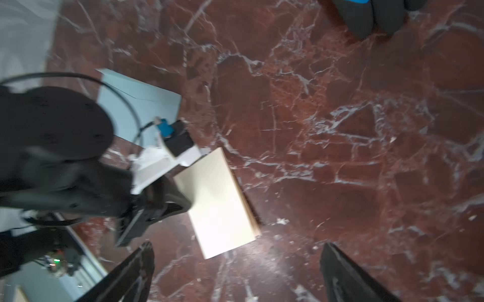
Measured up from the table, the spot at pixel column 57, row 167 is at 18.5 cm.
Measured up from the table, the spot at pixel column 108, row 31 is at 0.0 cm.
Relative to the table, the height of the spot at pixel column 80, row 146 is 17.5 cm.
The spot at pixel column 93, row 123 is 16.2 cm above the table.
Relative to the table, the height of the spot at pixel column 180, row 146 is 8.2 cm.
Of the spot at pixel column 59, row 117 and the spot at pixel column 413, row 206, the spot at pixel column 59, row 117 is higher.
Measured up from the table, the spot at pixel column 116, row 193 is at 12.0 cm.
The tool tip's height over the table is 16.4 cm.
